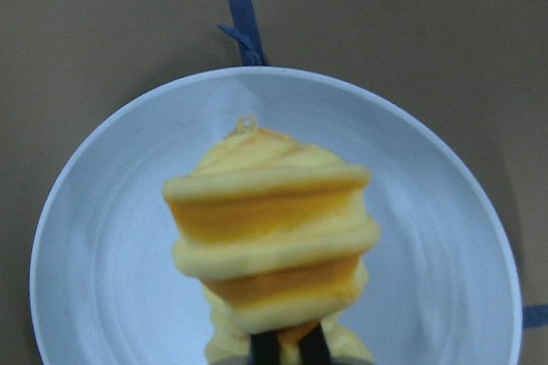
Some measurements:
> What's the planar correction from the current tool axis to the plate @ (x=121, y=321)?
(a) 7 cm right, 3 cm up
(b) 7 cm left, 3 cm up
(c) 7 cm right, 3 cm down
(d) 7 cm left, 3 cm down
(d) 7 cm left, 3 cm down
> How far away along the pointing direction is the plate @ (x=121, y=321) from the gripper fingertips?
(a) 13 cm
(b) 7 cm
(b) 7 cm
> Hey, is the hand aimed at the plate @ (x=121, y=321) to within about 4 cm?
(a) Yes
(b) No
(b) No
